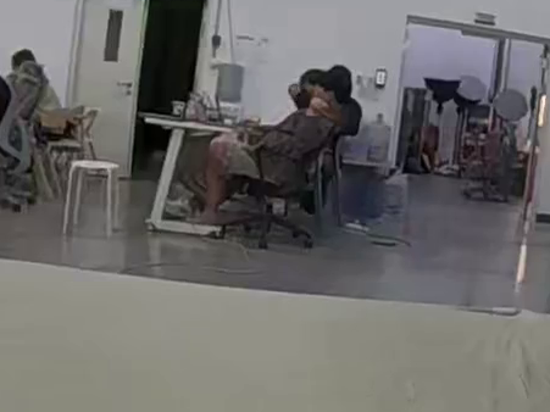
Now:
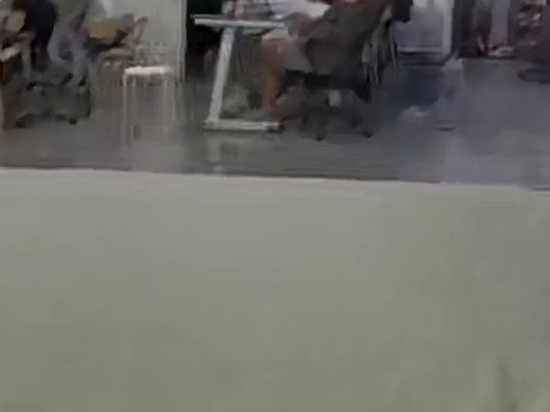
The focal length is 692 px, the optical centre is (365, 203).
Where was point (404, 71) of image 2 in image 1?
[349, 184]
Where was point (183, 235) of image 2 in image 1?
[116, 336]
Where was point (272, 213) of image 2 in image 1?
[206, 321]
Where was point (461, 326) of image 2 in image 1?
out of view
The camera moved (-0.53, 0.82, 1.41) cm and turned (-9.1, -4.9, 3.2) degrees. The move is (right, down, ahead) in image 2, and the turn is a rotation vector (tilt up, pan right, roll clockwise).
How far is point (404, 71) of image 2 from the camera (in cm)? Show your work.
Same point in image 1: (349, 184)
Lens distortion: small
Without the rotation = (349, 184) rotated by (9.1, 4.9, -3.2) degrees = (404, 72)
Disparity in y = 72 - 71 = 1 px, too small to triangulate
Estimated depth ≈ 603.9 cm
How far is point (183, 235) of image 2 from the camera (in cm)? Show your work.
Same point in image 1: (116, 336)
Lens distortion: too large to triangulate
Estimated depth ≈ 105.3 cm
